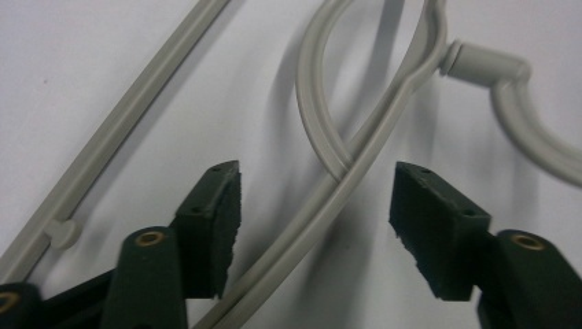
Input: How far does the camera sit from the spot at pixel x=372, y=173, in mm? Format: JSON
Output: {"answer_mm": 130}
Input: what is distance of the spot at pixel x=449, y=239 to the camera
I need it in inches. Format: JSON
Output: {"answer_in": 2.7}
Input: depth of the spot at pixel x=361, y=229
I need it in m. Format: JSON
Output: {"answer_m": 0.122}
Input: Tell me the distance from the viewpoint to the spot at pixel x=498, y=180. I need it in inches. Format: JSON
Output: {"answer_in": 5.3}
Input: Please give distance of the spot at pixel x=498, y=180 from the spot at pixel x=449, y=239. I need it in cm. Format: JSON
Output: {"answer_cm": 8.8}
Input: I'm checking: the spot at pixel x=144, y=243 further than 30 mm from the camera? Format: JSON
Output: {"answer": true}
